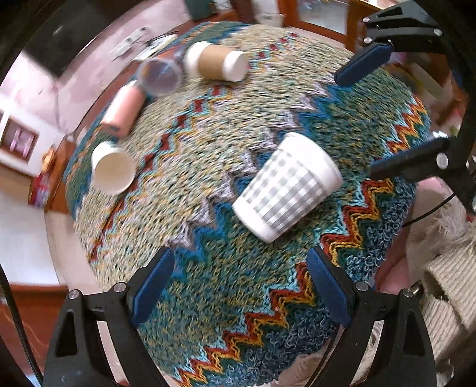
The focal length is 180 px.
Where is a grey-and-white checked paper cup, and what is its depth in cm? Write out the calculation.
Location: (286, 187)
Edge pixels: (248, 229), (323, 149)
Apparent span = sqrt((323 - 248)^2 + (229 - 149)^2) = 110 px
Physical span ≈ 8.8 cm
Depth = focal length * physical span / apparent span = 180 * 8.8 / 110 = 14.4 cm
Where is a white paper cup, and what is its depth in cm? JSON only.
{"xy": [112, 171], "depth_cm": 22.5}
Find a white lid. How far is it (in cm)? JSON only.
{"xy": [195, 58], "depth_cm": 21.9}
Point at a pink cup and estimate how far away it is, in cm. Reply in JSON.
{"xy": [123, 109], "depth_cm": 25.7}
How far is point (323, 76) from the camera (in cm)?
22.5
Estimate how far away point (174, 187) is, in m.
0.237
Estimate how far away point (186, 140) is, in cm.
25.5
